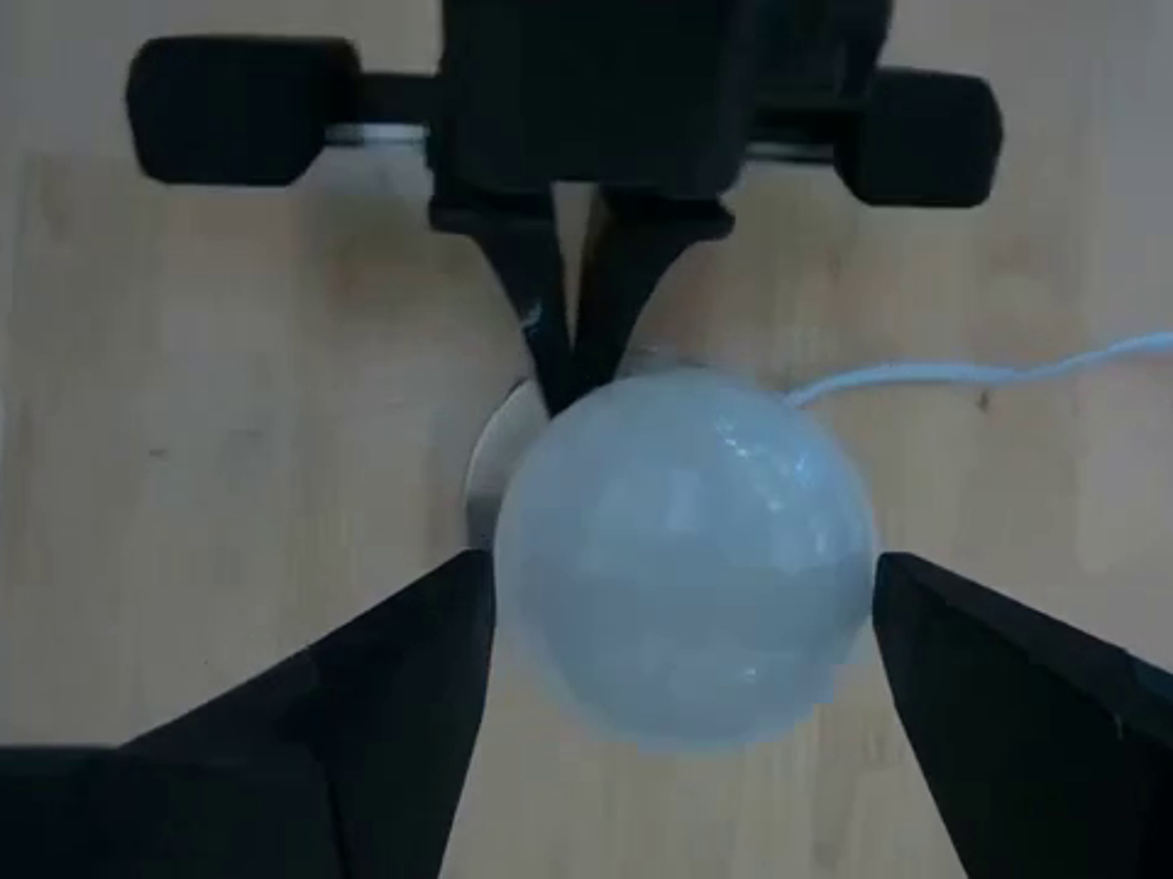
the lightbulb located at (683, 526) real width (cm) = 5.9
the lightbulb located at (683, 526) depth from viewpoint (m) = 0.117
